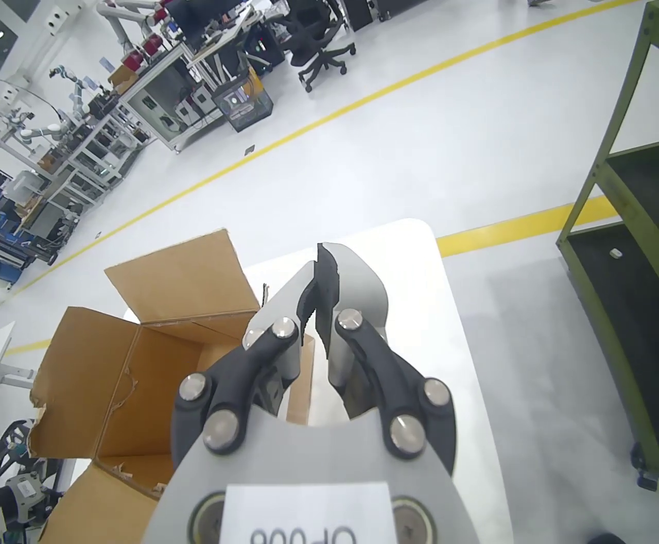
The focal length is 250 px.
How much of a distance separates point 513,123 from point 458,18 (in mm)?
1632

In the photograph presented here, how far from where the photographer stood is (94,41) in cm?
384.7

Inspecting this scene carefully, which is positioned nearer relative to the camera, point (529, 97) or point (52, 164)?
point (529, 97)

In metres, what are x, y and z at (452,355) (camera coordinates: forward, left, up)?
(0.345, -0.189, -0.134)

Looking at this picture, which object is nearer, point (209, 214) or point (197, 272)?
point (197, 272)

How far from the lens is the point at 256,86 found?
98.08 inches

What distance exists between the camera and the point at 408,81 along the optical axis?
1841mm

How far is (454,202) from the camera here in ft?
3.846

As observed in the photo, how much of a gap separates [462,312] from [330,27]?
109.38 inches

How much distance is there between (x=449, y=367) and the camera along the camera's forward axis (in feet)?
1.116

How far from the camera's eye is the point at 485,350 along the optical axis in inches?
32.27

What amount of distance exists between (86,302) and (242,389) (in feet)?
11.822

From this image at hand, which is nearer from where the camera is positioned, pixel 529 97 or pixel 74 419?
pixel 74 419

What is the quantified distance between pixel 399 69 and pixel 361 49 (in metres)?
0.834

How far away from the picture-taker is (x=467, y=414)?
30.4 cm

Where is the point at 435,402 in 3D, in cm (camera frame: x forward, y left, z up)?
(6.5, -3.1, -3.8)

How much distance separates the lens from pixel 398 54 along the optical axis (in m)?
2.108

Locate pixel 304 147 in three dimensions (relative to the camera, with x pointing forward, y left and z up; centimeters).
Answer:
(201.9, 13.6, 94.4)

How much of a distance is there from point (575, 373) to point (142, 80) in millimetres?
4272

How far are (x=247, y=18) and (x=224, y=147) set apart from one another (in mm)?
1510

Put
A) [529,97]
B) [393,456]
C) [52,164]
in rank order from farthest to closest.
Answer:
[52,164] → [529,97] → [393,456]

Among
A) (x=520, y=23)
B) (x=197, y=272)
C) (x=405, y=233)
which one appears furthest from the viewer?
(x=520, y=23)

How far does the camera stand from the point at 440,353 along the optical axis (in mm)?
353
